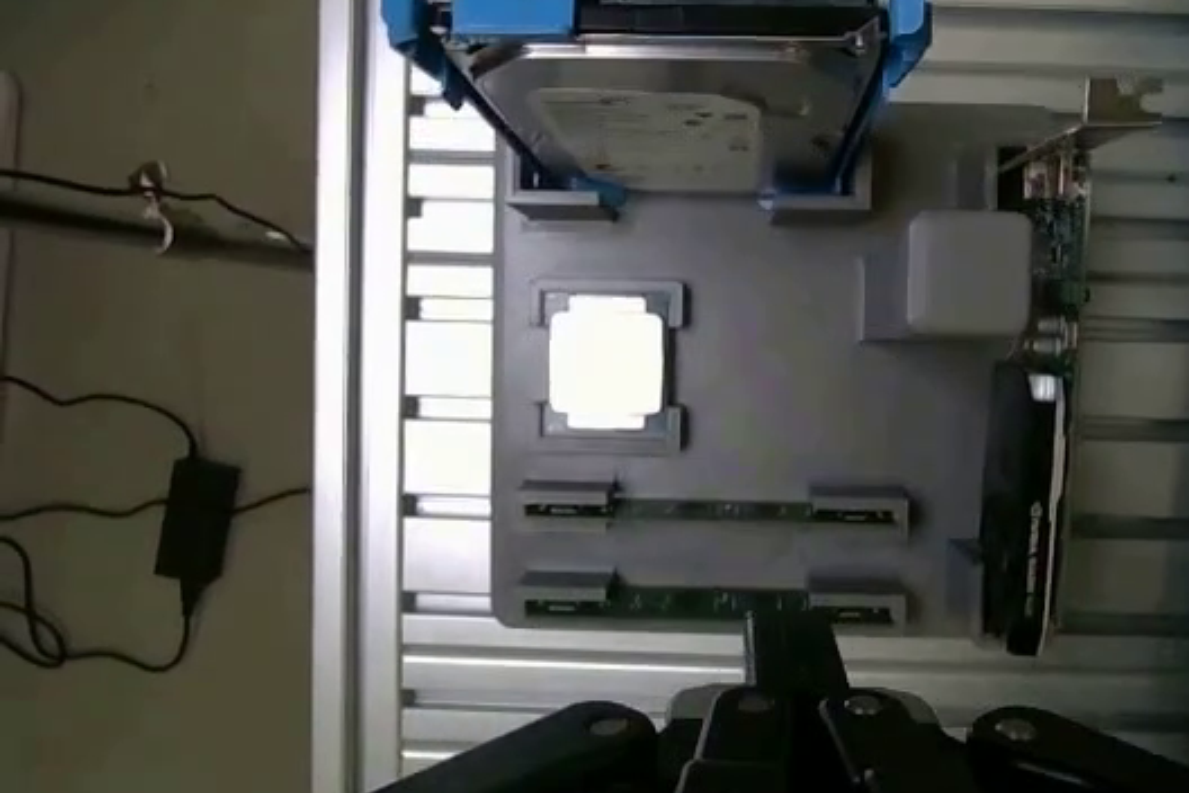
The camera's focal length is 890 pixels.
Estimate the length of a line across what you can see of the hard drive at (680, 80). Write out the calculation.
True size ≈ 11.3 cm
Edge pixels: (422, 68), (888, 90)
Size in the image = √((888 − 422)² + (90 − 68)²) = 467 px
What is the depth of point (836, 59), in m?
0.201
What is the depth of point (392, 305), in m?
0.354
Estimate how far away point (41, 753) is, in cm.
126.4
